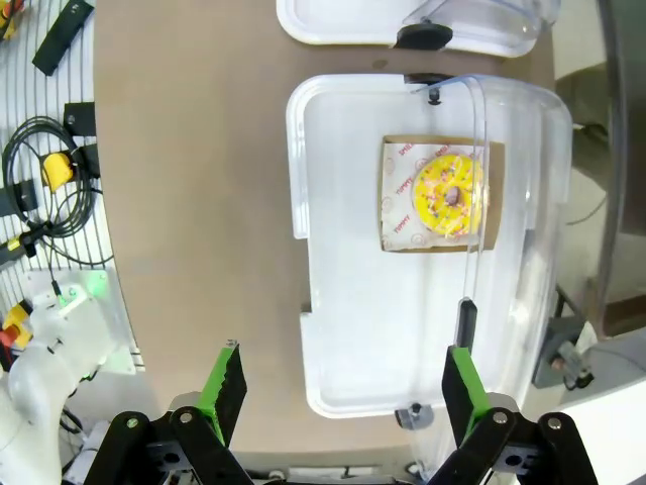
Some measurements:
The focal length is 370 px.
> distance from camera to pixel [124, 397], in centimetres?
160.6 cm.
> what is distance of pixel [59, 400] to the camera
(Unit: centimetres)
43.4 cm.
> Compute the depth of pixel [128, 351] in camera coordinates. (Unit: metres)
0.657 m.
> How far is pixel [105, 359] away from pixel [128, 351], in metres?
0.054 m.
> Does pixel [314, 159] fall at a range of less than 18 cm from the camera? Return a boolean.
False
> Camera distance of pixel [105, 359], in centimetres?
62.1 cm.
